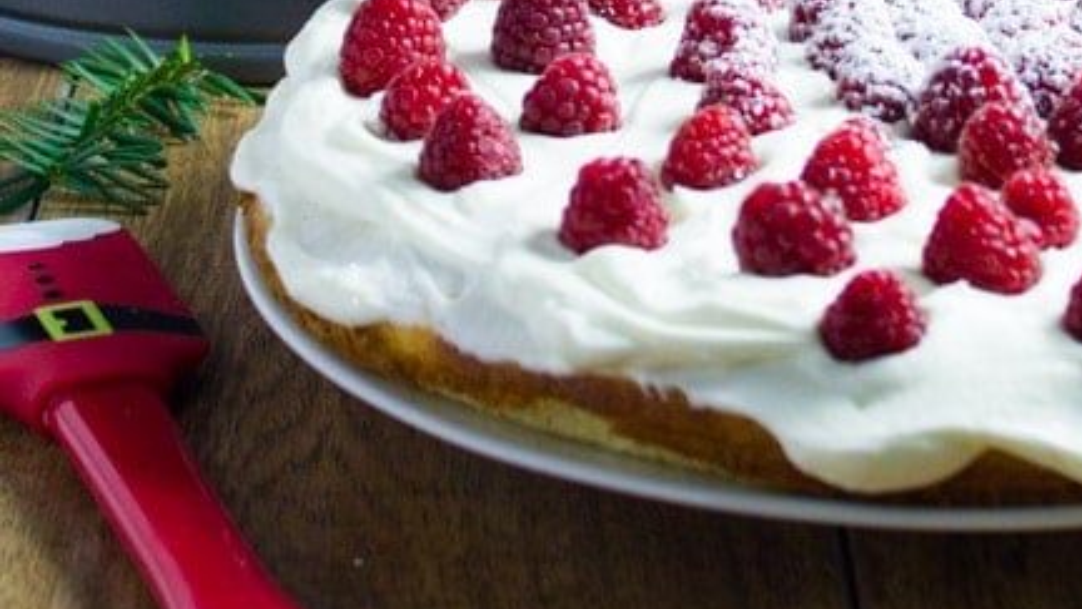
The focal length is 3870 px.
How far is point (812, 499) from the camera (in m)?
0.666
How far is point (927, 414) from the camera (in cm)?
66.1
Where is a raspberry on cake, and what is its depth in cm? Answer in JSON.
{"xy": [792, 231], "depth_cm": 68.7}
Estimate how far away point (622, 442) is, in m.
0.678
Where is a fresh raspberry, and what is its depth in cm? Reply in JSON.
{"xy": [983, 244], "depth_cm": 68.4}
